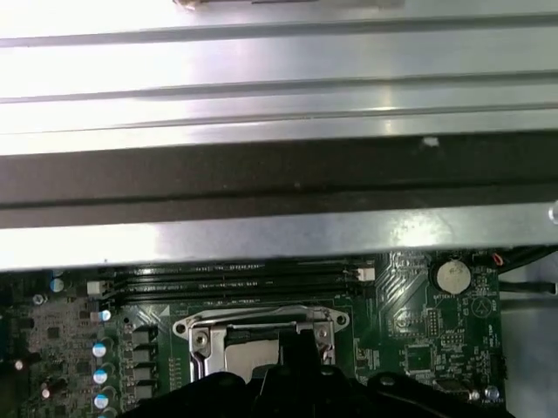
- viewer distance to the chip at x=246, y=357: 19 centimeters
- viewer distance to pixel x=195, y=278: 20 centimeters
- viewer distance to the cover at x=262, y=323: 20 centimeters
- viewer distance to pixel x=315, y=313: 20 centimeters
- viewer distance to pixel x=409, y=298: 20 centimeters
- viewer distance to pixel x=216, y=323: 20 centimeters
